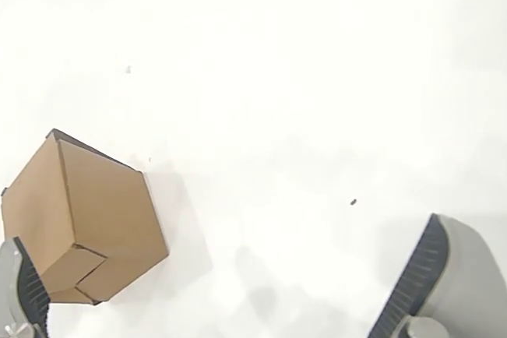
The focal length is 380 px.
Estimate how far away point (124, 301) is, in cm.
29.2
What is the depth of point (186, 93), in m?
0.299
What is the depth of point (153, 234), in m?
0.272
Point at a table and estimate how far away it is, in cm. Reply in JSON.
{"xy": [315, 17], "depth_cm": 24.2}
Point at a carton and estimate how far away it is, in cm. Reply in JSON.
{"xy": [85, 223], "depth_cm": 22.8}
